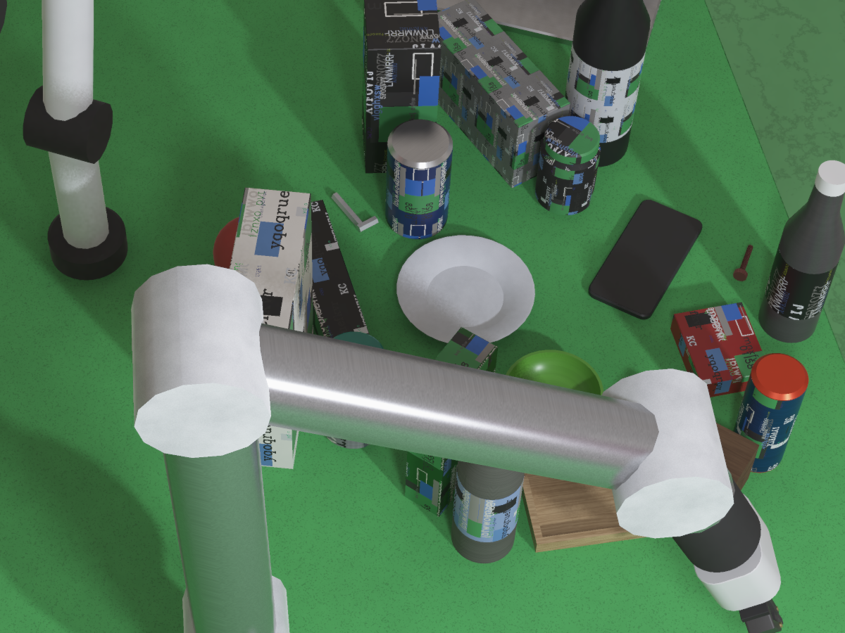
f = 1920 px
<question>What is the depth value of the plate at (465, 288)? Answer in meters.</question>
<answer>1.97 m.</answer>
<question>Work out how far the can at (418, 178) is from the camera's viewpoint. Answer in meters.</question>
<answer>1.92 m.</answer>
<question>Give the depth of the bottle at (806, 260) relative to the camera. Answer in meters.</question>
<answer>1.84 m.</answer>
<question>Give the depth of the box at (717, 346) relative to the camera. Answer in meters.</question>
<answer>1.91 m.</answer>
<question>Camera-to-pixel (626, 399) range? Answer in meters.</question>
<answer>1.43 m.</answer>
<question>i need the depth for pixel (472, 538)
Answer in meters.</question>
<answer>1.75 m.</answer>
